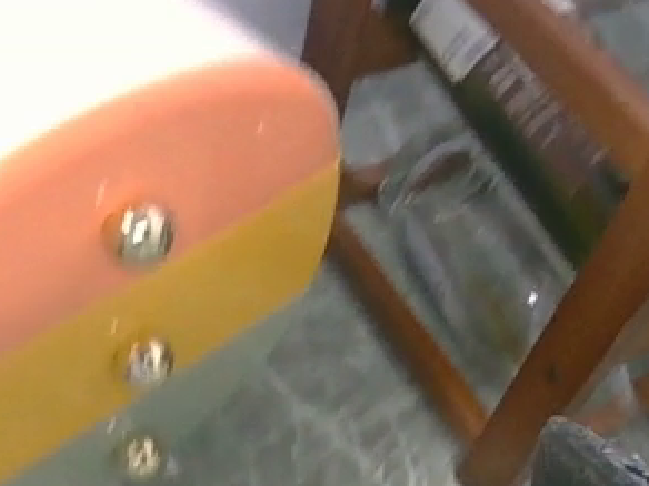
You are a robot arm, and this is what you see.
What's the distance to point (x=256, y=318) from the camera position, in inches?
16.8 inches

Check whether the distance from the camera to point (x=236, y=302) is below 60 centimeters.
yes

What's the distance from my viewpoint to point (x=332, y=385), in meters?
0.540 meters

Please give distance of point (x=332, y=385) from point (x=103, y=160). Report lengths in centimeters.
28.1 centimeters

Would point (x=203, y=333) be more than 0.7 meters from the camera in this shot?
no

